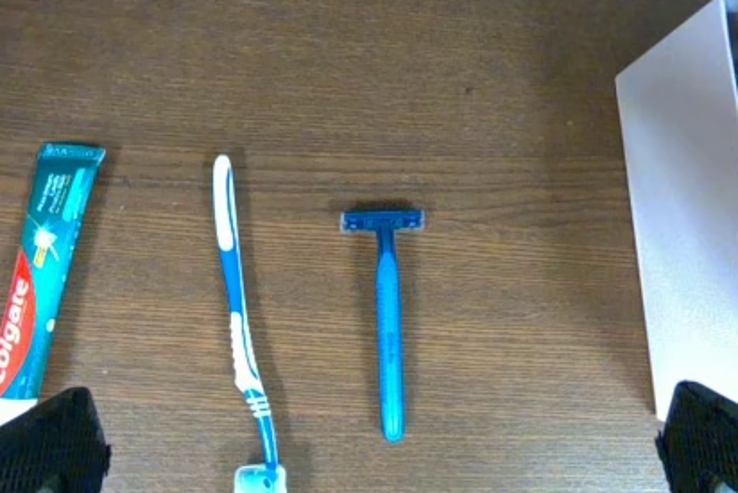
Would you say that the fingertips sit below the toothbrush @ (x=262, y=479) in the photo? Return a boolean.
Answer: False.
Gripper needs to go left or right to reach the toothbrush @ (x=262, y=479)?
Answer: To reach the toothbrush @ (x=262, y=479), the hand has to go left.
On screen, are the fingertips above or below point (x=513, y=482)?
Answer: The fingertips appear above point (x=513, y=482) in the picture.
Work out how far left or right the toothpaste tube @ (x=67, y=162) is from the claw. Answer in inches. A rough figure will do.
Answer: The side-to-side move that centers the gripper on the toothpaste tube @ (x=67, y=162) is 6in left.
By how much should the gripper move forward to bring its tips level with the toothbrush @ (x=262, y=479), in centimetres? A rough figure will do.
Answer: The remaining forward travel before the fingers are even with the toothbrush @ (x=262, y=479) is 12cm.
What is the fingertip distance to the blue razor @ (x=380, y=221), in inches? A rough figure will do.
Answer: The blue razor @ (x=380, y=221) lies roughly 8in from the fingertips.
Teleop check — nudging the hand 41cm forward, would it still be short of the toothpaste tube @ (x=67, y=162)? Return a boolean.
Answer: false
